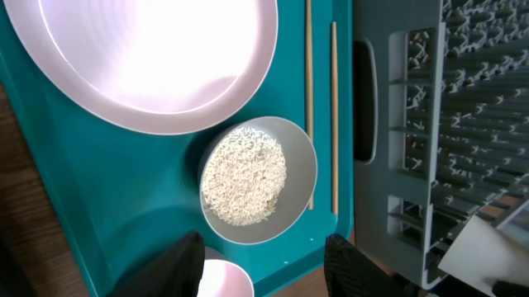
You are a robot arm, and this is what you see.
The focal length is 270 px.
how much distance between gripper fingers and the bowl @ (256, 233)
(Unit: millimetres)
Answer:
174 millimeters from the fingertips.
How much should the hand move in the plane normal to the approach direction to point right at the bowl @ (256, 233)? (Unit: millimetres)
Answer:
It's 9 millimeters to the left and 117 millimeters down.
